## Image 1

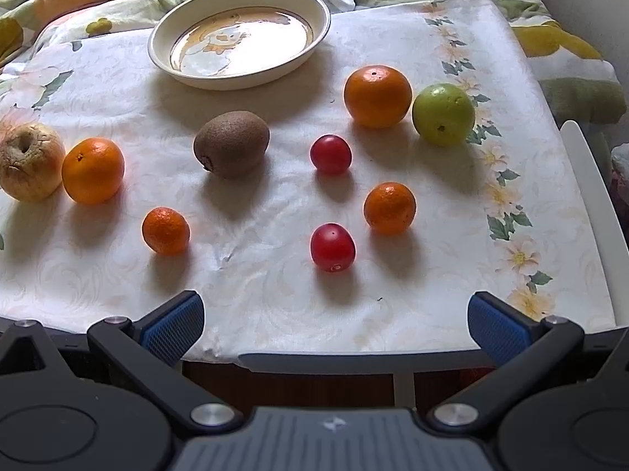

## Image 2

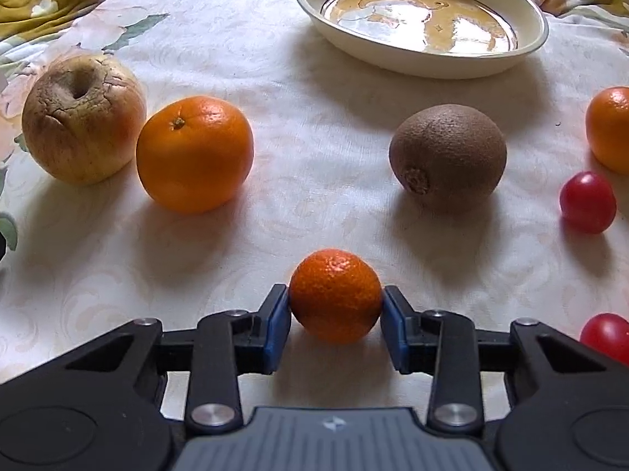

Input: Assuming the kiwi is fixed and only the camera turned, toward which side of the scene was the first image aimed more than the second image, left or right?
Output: Right.
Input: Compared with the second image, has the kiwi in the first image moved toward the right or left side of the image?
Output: Left.
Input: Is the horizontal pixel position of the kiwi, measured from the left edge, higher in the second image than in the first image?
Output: Yes.
